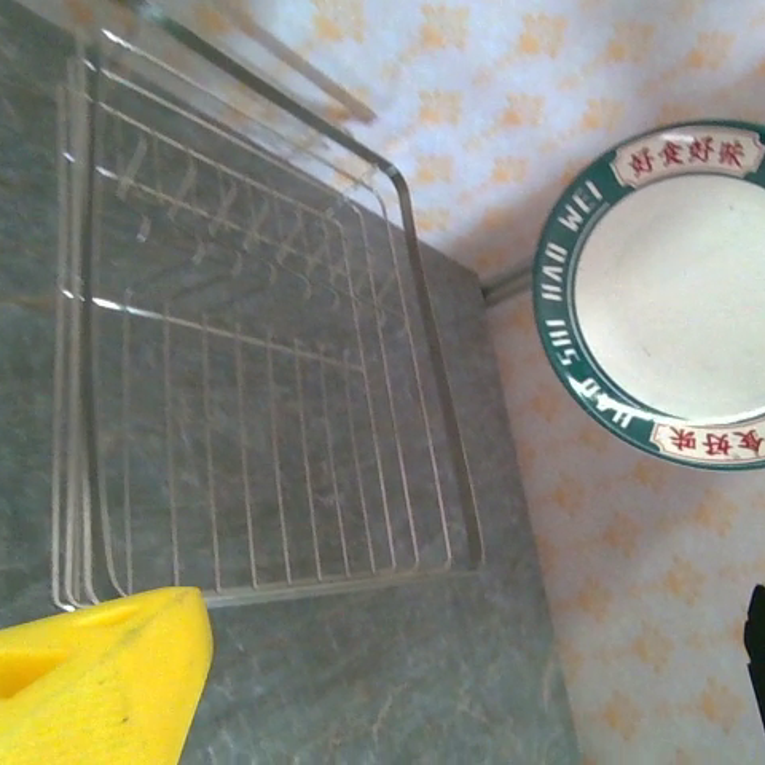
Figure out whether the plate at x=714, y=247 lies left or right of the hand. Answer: I'm going with right.
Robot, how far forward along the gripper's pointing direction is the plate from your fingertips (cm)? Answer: 25.7 centimetres along the approach axis.
